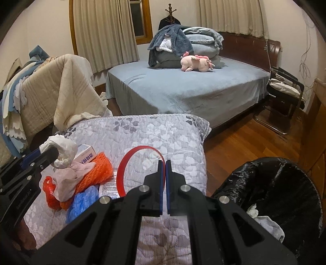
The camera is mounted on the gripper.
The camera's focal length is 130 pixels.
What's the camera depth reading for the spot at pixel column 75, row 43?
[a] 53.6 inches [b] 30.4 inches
a
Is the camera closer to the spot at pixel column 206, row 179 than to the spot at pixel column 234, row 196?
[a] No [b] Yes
a
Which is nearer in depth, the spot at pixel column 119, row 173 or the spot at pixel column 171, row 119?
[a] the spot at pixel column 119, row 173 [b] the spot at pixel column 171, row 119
a
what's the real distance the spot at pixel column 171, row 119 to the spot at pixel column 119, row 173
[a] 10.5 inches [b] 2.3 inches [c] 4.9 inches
a
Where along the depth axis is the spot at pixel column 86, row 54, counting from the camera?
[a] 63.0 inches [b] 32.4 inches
a
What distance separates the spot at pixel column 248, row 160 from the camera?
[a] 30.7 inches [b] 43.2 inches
a
